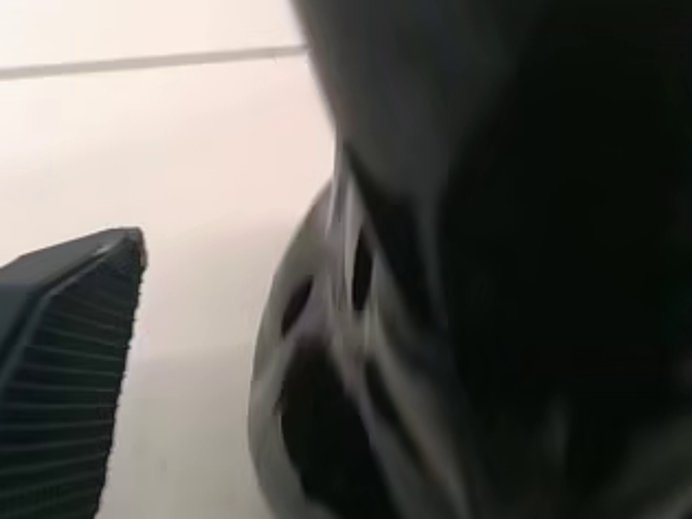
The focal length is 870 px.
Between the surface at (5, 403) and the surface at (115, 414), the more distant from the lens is the surface at (115, 414).
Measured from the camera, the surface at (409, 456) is 7.2 centimetres away.
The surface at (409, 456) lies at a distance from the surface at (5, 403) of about 3.2 centimetres.
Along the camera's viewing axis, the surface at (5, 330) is 7.2 centimetres out.
